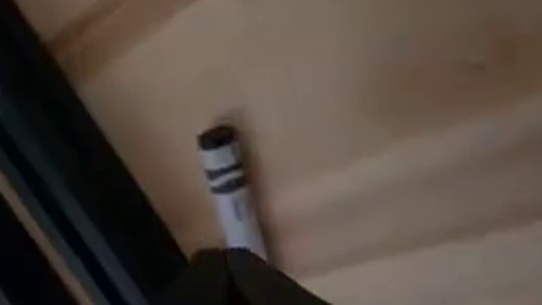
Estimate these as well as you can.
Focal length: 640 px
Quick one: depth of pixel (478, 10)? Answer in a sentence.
The depth is 11.3cm.
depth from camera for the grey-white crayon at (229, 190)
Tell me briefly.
Looks like 14.4cm.
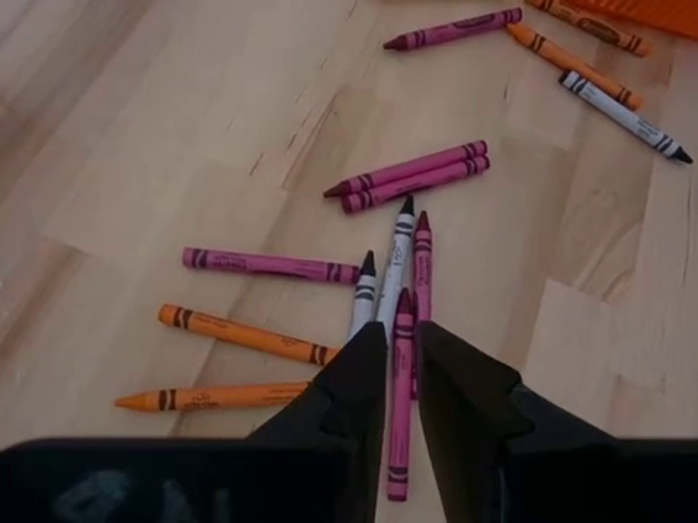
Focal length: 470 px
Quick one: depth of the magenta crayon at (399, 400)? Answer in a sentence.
The depth is 20.8cm.
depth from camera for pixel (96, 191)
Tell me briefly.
Looks like 22.3cm.
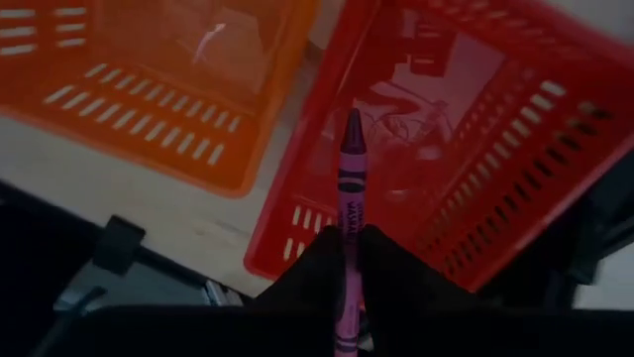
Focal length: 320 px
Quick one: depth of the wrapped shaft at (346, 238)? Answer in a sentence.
The depth is 9.7cm.
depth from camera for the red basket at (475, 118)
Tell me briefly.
Looks like 16.9cm.
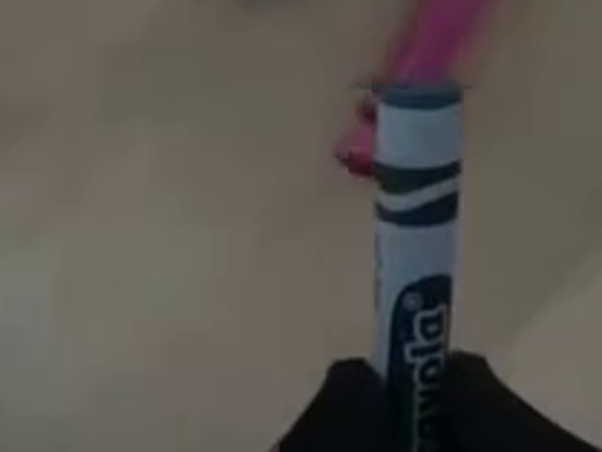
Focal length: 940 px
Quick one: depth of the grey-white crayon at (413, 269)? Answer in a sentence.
The depth is 9.9cm.
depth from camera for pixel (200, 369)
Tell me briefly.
Looks like 14.9cm.
